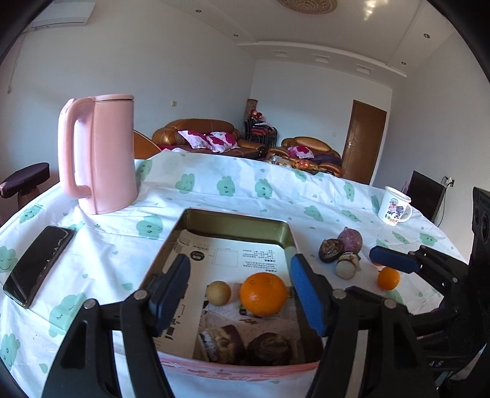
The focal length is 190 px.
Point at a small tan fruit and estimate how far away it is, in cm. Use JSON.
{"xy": [218, 293], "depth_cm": 16.8}
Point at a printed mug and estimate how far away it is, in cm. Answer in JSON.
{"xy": [393, 208], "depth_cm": 41.0}
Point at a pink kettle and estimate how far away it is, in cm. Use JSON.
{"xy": [98, 153], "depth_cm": 24.1}
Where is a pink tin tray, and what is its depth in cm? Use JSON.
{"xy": [236, 219], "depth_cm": 26.6}
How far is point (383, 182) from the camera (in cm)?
302.1
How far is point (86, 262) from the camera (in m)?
0.174
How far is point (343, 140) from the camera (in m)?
3.693
